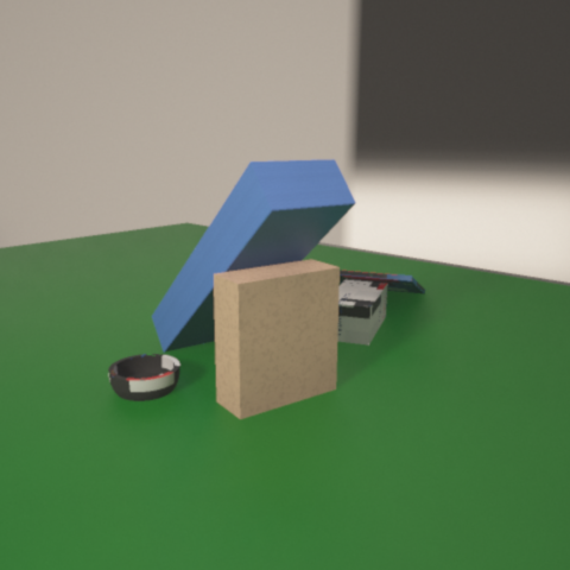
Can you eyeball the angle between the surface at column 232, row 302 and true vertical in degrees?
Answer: 0
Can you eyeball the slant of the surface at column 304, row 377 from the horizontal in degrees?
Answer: 90
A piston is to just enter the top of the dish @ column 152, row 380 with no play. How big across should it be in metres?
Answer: 0.043
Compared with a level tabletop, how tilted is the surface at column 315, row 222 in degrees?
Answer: 40
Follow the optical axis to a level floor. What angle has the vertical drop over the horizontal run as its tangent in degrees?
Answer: 15
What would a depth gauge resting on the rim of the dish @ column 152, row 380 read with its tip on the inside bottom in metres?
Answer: 0.013
